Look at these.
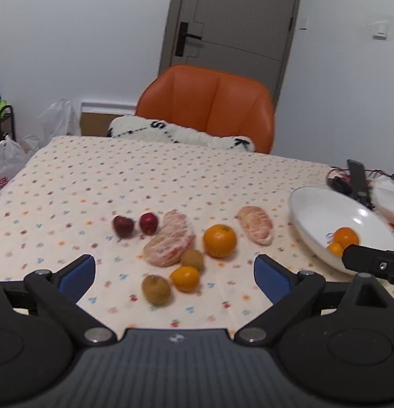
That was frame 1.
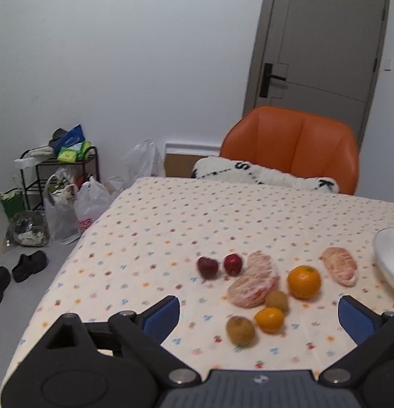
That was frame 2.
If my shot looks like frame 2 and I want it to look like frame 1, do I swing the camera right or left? right
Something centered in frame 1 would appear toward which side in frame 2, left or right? right
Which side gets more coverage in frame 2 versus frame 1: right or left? left
